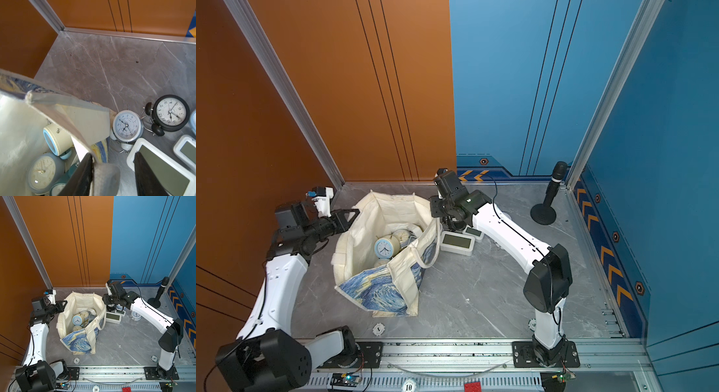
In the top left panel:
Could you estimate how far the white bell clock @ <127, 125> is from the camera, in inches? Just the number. 11.2
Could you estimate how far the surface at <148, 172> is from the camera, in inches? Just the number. 2.6
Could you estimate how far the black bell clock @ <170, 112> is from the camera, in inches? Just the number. 10.0
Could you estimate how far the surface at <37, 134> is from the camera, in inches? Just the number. 12.8
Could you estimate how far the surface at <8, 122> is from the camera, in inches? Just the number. 9.9
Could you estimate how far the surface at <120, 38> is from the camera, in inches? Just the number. 17.4
